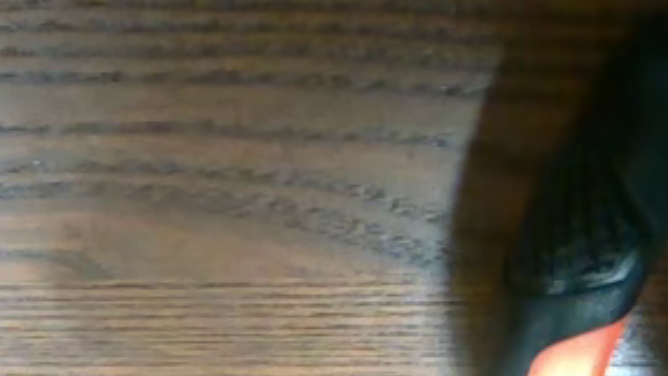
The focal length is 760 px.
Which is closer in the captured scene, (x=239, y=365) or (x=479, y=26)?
(x=479, y=26)

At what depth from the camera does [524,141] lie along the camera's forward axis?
8.3cm

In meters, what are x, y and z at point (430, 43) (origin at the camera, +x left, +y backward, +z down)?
(-0.010, -0.078, -0.015)

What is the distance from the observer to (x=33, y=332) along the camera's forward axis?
4.09 inches

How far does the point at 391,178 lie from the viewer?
87 mm

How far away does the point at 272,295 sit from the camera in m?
0.098

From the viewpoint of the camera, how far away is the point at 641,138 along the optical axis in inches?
2.66

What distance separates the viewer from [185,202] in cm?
9.0

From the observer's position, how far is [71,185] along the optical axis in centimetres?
9.0

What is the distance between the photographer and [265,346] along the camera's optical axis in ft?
0.337

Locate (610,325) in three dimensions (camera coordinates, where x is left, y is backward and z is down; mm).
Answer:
(-27, -74, 14)

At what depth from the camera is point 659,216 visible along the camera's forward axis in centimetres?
6.8

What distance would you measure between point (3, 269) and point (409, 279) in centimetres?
5.2

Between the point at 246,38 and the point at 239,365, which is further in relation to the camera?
the point at 239,365

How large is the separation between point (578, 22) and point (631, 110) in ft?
0.041

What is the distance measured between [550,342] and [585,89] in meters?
0.026

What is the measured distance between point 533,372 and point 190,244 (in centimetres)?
4.3

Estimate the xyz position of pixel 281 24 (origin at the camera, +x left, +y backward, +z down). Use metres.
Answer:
(0.005, -0.078, -0.017)
